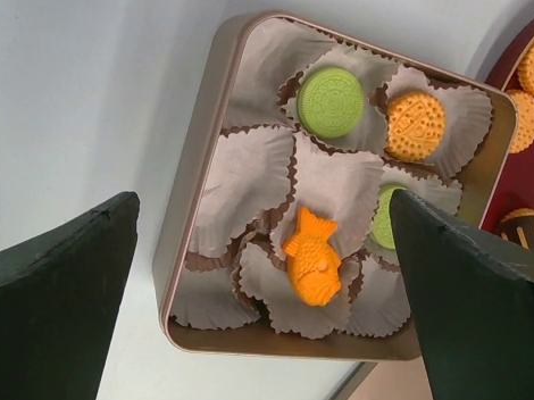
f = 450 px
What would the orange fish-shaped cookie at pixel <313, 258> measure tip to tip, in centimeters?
6.3 cm
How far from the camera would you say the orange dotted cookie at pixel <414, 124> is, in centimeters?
29.7 cm
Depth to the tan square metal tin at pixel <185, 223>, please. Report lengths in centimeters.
22.1 cm
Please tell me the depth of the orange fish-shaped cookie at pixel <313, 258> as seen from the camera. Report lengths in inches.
11.1 in
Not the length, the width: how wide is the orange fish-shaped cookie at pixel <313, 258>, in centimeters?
3.5 cm
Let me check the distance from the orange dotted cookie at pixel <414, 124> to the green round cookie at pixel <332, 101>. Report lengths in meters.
0.062 m
